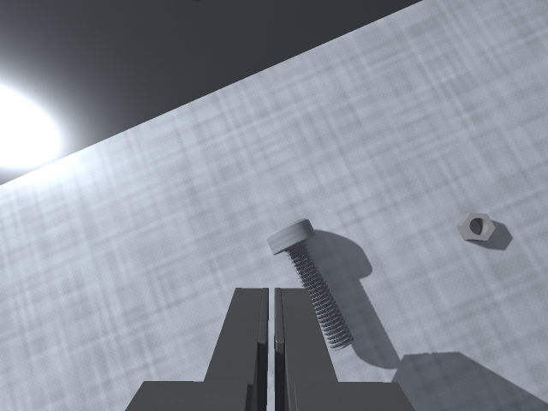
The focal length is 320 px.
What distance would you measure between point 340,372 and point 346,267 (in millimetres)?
50

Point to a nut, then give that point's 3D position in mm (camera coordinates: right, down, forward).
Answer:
[483, 223], at (101, 9, 153)

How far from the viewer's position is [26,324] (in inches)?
6.66

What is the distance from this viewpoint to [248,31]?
188 mm

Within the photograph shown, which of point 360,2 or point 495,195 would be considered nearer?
point 495,195

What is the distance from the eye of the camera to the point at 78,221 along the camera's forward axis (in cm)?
17.7

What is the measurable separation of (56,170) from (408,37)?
0.216m

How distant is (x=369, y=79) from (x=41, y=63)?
201 mm

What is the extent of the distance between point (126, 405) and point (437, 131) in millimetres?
212

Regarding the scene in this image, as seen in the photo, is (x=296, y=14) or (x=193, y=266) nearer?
(x=193, y=266)

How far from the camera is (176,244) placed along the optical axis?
0.169 m

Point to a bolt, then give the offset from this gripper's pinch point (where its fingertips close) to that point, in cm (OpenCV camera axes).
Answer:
(312, 280), offset (1.8, -0.7, 2.6)

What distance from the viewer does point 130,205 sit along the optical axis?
0.576 feet

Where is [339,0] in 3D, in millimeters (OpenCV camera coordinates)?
(39, -121, 186)

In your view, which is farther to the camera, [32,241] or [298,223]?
[32,241]

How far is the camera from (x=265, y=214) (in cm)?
16.7

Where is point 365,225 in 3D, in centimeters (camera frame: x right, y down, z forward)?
(4.7, 1.0, 16.1)

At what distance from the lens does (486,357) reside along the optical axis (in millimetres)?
146

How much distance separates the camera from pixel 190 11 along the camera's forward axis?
0.638ft
